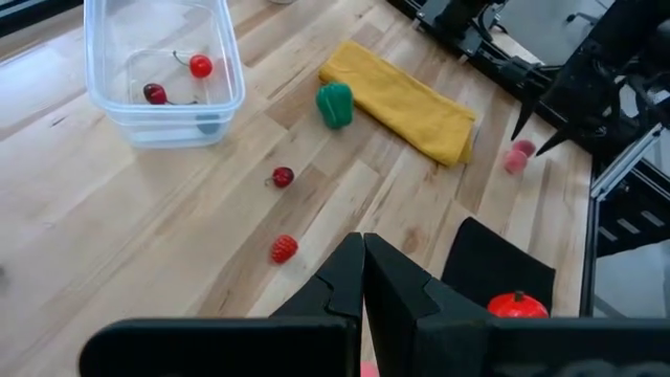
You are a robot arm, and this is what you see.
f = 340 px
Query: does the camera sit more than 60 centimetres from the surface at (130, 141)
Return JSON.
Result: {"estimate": false}
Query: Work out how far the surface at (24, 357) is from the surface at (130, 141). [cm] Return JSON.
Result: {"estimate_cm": 18.9}
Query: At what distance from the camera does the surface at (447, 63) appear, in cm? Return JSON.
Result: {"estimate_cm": 60.1}
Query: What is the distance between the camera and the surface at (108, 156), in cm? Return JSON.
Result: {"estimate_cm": 32.4}
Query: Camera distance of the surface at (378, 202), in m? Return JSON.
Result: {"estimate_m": 0.412}
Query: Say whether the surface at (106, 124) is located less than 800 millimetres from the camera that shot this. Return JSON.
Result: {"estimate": true}
